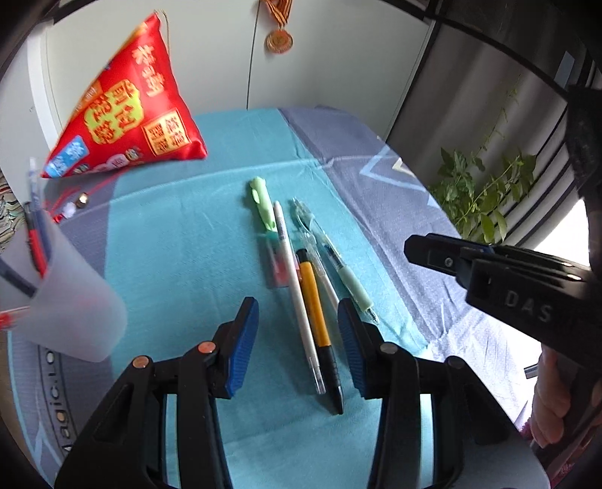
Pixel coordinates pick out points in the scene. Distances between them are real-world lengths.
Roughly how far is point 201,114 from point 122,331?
0.340 metres

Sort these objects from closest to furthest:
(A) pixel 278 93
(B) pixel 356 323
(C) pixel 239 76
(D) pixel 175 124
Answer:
(B) pixel 356 323 < (D) pixel 175 124 < (C) pixel 239 76 < (A) pixel 278 93

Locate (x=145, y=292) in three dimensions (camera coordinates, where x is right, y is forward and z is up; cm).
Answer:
(-12.7, 15.2, -3.8)

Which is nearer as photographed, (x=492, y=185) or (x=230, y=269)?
(x=230, y=269)

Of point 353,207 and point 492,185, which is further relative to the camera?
point 492,185

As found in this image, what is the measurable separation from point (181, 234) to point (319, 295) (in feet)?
0.432

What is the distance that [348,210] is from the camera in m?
0.242

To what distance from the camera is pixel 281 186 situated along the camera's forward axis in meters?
0.242

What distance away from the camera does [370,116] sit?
2.233 ft

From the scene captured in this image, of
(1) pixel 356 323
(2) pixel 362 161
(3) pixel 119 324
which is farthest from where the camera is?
(2) pixel 362 161

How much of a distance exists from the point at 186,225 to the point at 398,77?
775mm

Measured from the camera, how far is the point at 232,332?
8.7 centimetres

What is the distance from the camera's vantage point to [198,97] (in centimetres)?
43.7

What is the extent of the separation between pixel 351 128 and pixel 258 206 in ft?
0.845

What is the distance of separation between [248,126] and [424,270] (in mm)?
304

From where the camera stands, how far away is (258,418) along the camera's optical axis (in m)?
0.120

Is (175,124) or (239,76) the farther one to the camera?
(239,76)

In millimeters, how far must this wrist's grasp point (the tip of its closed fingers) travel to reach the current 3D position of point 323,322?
41

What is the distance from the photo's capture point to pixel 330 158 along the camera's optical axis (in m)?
0.288

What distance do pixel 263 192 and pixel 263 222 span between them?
0.033 m

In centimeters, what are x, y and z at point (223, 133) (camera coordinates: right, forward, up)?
(-11.1, 28.6, 15.8)

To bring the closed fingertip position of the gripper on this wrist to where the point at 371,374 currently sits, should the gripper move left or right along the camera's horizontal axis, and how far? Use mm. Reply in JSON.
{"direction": "right", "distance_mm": 25}

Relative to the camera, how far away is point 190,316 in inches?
5.98

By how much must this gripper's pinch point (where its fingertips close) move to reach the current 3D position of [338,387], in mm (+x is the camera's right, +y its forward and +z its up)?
(25, 6, -63)

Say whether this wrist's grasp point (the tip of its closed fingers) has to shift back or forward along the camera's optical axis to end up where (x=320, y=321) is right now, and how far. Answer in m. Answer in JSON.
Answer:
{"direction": "forward", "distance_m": 0.031}

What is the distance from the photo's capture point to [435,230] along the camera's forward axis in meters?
0.256

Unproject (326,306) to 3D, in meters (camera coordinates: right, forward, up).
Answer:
(0.019, 0.176, -0.048)
